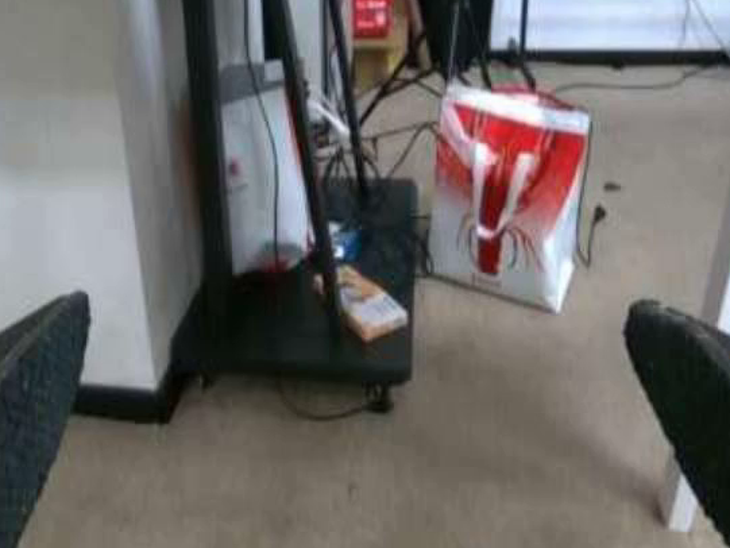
At what distance from the camera does the spot at pixel (81,189) appear? Answer in a sentence. Answer: I'd estimate 91.4 centimetres.
Report the depth value at the spot at pixel (223,320). Tell me briefly. Answer: 109.7 centimetres, roughly.
How much more remote from the camera is the spot at pixel (617,73) than the spot at pixel (679,518)? Answer in a sentence. Answer: Depth difference is 175.8 centimetres.
